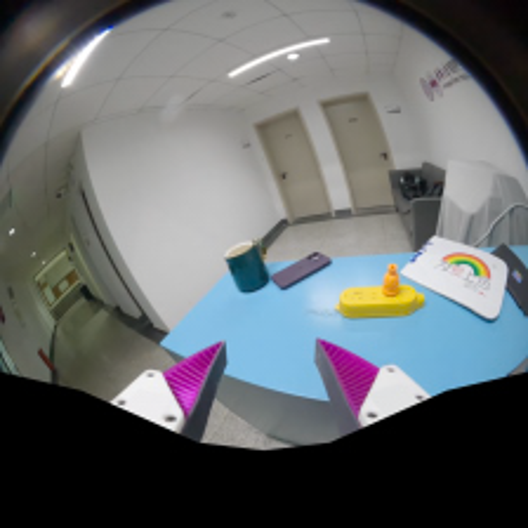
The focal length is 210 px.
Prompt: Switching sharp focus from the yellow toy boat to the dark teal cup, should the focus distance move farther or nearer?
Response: farther

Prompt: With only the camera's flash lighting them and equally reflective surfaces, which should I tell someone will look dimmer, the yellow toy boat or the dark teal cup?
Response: the dark teal cup

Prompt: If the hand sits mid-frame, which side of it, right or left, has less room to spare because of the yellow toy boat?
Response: right

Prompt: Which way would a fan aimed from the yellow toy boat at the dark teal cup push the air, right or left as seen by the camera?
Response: left

